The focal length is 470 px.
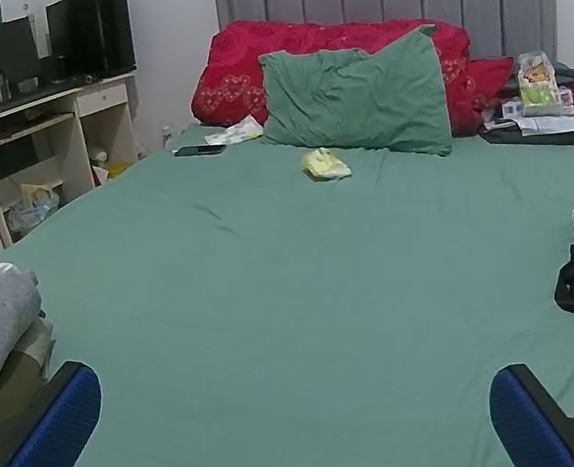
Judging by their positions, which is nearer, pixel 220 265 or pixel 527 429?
pixel 527 429

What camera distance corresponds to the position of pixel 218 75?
61.50 inches

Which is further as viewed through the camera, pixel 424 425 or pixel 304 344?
pixel 304 344

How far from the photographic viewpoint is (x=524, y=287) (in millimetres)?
595

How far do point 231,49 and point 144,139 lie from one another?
2.622ft

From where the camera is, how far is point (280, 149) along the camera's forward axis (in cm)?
135.6

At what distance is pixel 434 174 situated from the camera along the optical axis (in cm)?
104.7

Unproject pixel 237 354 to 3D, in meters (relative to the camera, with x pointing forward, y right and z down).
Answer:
(0.549, -0.060, 0.147)

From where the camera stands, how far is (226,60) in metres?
1.572

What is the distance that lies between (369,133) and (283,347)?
822 millimetres

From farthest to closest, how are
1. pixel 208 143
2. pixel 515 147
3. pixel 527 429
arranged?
pixel 208 143
pixel 515 147
pixel 527 429

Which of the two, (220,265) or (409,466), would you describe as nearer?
(409,466)

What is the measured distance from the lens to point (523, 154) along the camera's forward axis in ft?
3.660

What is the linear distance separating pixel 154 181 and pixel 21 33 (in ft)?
3.970

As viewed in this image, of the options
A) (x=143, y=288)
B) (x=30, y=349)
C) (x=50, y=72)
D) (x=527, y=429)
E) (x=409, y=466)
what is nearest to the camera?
(x=527, y=429)

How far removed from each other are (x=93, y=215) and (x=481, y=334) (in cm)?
84.7

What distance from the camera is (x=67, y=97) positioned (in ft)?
5.588

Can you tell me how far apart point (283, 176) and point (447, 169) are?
1.305 feet

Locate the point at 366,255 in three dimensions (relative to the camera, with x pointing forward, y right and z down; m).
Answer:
(0.733, 0.126, 0.036)

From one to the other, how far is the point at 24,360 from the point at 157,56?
1805 mm

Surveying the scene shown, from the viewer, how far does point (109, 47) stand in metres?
1.790

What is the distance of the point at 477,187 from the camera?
3.089 ft

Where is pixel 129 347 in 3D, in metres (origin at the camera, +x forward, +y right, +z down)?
(0.582, -0.210, 0.150)
